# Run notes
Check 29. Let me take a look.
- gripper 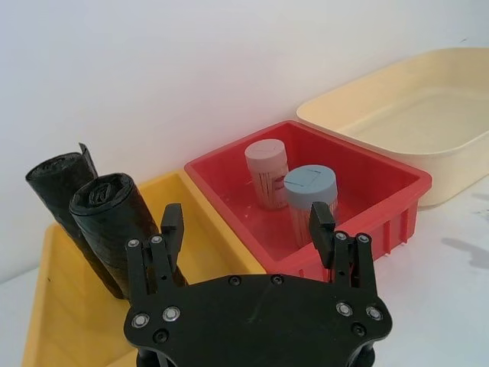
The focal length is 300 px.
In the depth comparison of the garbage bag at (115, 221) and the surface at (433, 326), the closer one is the garbage bag at (115, 221).
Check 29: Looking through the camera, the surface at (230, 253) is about 11.3in away.
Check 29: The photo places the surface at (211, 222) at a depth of 12.3in.
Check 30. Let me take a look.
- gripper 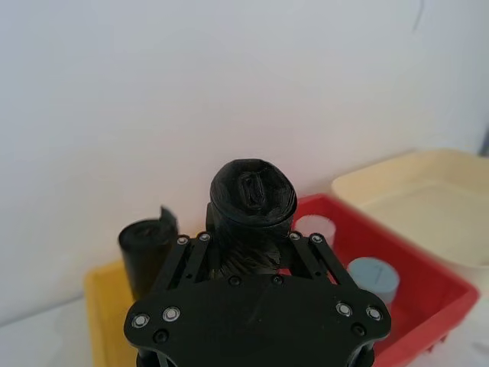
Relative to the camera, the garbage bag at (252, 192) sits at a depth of 5.9in.
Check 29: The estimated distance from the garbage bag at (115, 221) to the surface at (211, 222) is 5.1in.
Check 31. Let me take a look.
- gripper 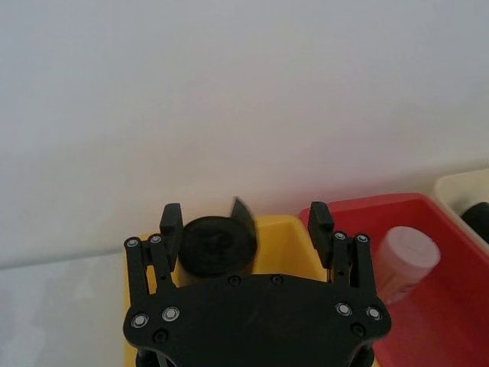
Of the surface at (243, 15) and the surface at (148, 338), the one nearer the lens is the surface at (148, 338).
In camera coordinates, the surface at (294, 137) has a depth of 12.4in.
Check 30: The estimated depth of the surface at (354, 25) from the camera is 16.8in.
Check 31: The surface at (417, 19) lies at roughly 10.5in from the camera.
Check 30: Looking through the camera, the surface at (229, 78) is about 14.5in away.
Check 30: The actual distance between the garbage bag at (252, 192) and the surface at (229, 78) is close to 10.2in.
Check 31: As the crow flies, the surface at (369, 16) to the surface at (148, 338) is 11.1in.
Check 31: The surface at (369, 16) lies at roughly 9.9in from the camera.
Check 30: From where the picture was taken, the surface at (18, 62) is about 10.7in away.
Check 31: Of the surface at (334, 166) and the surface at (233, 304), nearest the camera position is the surface at (233, 304).
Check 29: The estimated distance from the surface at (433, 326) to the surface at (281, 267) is 5.4in.
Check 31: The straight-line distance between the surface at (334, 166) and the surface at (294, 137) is 2.9in.
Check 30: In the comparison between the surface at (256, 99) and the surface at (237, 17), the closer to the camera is the surface at (237, 17).
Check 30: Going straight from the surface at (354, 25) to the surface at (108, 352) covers 19.6in.
